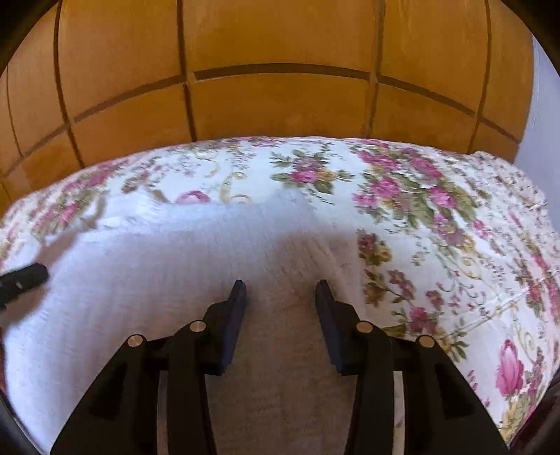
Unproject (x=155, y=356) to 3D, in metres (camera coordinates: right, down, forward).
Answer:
(-0.049, 0.048, 0.064)

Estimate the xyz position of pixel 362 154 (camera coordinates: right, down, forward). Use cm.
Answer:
(13.0, -12.8, 30.7)

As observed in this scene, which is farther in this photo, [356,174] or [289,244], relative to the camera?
[356,174]

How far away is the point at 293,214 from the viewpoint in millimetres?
200

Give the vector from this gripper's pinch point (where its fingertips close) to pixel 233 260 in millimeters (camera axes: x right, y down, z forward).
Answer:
(-36, -17, 28)

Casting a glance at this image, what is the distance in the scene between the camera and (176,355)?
6.4cm

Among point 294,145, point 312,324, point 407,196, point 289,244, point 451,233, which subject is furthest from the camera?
point 294,145

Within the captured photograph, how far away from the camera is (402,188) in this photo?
0.255 m

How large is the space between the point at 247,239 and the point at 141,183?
207 millimetres

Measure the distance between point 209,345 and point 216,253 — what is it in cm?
9.5

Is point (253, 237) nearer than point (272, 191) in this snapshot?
Yes

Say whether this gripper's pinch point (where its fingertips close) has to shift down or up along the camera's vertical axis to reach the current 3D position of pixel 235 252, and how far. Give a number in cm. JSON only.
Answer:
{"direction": "up", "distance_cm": 2.3}

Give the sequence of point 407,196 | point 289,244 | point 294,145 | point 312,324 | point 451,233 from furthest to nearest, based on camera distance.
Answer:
point 294,145 → point 407,196 → point 451,233 → point 289,244 → point 312,324

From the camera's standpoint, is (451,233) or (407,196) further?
(407,196)

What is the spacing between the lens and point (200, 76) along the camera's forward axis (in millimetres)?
319

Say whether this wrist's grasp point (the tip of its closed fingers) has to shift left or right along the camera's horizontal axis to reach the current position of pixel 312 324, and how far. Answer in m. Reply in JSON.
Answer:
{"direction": "right", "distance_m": 0.020}

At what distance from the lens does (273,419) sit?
0.081 m

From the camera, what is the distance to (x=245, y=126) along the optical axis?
410 mm

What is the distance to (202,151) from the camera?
316 mm

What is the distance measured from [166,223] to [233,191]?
0.083 m

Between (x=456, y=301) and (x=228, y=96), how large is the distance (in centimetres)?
48.1

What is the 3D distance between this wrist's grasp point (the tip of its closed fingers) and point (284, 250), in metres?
0.045

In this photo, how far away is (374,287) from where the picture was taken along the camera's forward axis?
0.490 feet

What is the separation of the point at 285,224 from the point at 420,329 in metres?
0.141

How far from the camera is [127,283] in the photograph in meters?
0.145

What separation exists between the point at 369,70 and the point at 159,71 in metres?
0.434

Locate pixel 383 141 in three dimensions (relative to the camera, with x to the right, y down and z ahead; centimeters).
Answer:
(21.7, -19.5, 38.3)
